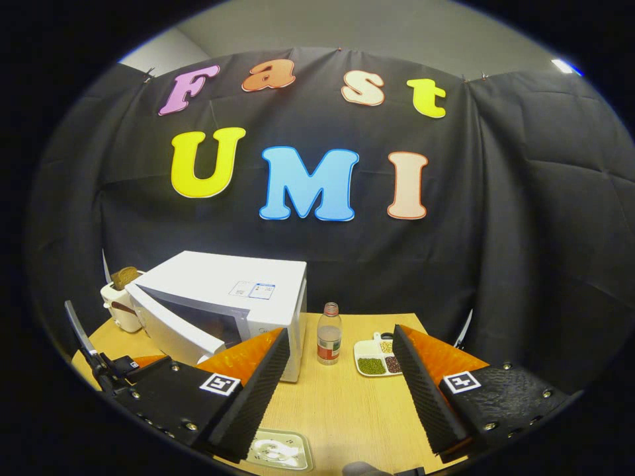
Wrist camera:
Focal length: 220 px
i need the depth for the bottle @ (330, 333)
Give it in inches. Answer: Roughly 16.9 inches
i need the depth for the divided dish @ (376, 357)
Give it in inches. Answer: Roughly 18.5 inches
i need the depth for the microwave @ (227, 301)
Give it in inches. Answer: Roughly 14.1 inches
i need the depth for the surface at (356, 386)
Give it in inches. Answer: Roughly 15.1 inches
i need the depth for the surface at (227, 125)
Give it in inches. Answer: Roughly 26.3 inches
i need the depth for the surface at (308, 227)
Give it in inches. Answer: Roughly 29.9 inches
